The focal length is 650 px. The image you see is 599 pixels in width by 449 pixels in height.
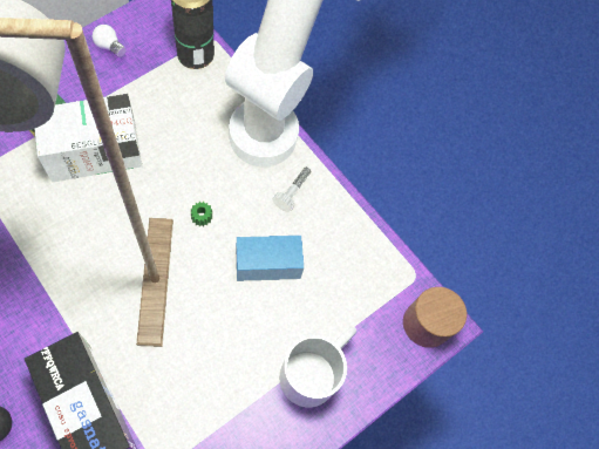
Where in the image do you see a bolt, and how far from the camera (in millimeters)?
[287,197], 817 millimeters

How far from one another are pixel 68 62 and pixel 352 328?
540mm

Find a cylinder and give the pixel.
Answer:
(434, 317)

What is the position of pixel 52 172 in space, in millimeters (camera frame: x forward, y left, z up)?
(799, 312, 65)

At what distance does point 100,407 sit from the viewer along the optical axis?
658 mm

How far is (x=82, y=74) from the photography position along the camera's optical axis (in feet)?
1.262

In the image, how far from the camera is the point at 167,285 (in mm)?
776

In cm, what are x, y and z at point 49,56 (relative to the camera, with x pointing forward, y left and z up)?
(41.3, 16.3, 11.0)

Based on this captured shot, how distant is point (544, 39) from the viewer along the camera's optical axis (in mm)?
1762

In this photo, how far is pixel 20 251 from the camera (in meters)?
0.783

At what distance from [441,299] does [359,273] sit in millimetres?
110

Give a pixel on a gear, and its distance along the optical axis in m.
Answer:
(202, 218), 0.803 m

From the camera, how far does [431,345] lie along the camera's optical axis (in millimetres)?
778

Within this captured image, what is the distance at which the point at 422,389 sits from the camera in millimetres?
1379

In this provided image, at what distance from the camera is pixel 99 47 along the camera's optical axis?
2.946 ft

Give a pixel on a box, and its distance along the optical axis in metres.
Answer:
(80, 407), 0.656 metres
